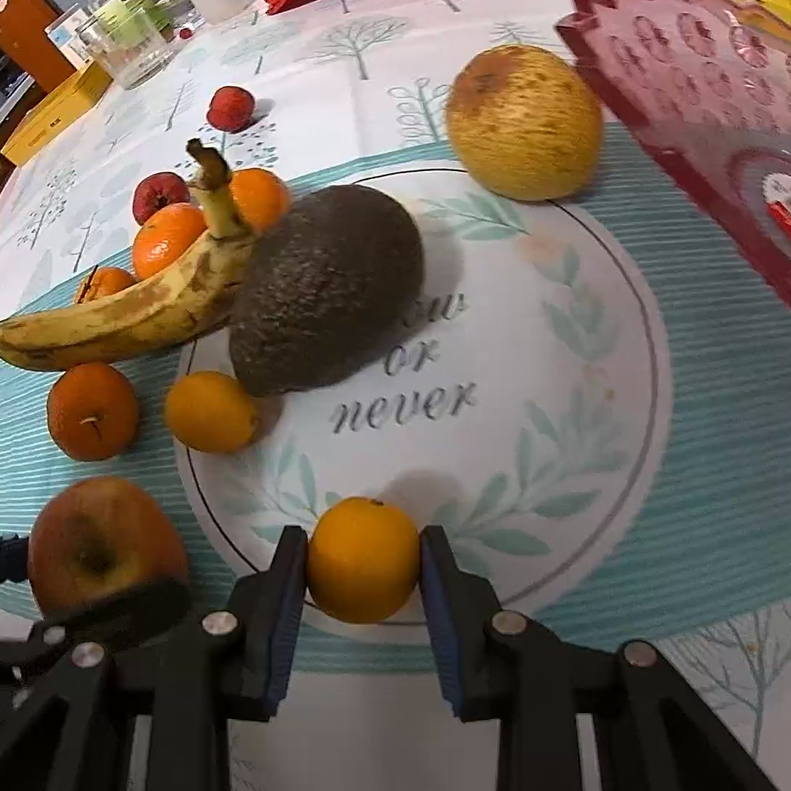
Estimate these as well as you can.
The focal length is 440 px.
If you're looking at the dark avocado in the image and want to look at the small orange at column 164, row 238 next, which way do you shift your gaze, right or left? left
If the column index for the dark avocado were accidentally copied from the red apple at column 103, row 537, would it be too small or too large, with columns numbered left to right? too small
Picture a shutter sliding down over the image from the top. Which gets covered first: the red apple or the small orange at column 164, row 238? the small orange
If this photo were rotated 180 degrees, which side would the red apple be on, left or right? right
